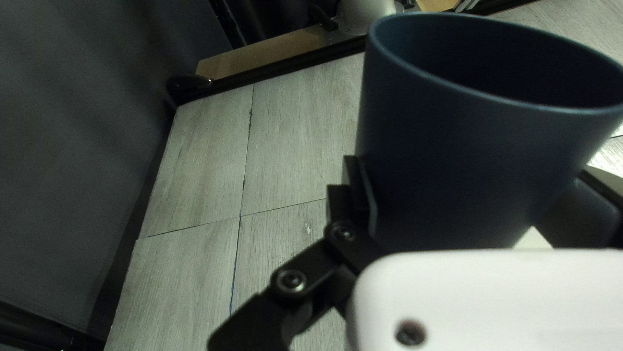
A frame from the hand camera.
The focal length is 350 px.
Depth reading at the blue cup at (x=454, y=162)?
I'd estimate 9.8 cm.
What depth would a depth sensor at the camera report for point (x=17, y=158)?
Looks like 42.2 cm.
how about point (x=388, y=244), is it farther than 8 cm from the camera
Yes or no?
yes
